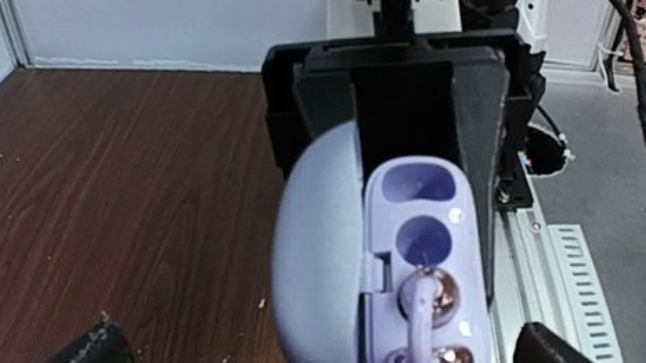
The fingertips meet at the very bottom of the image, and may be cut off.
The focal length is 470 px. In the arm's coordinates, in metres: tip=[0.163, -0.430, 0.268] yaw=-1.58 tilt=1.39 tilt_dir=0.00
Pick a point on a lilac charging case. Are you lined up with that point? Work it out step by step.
Lilac charging case: at (349, 245)
Spot straight below the gripper: (321, 355)
Error right in the picture: about 0.007 m
Error up in the picture: about 0.016 m
Picture right, in the arm's axes = (cos(yaw), sin(yaw)) = (cos(-1.58), sin(-1.58)) = (-0.009, -1.000)
Picture up, in the arm's axes = (-sin(yaw), cos(yaw)) = (1.000, -0.009)
Move = error right * picture right + error up * picture up = 0.007 * (-0.009, -1.000) + 0.016 * (1.000, -0.009) = (0.016, -0.007) m
New position = tip + move = (0.163, -0.430) + (0.016, -0.007) = (0.179, -0.437) m
Length of the move = sqrt(0.016^2 + (-0.007)^2) = 0.017 m
Lined up (within 0.02 m)? 0.017 < 0.02, so yes
